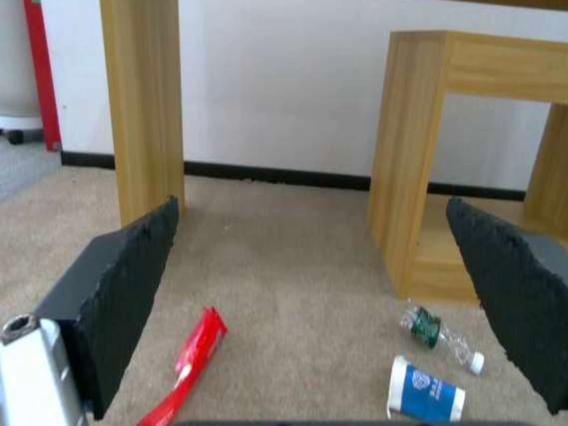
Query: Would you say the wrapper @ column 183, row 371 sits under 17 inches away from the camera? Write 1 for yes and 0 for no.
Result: 0
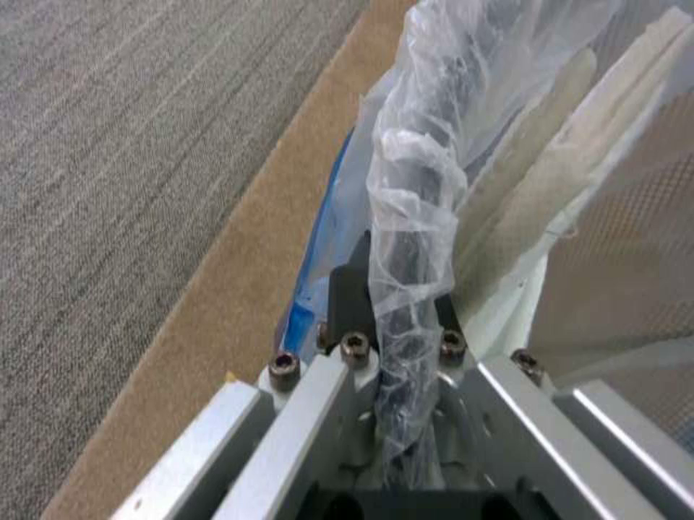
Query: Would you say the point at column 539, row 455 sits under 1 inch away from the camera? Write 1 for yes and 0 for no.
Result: 0
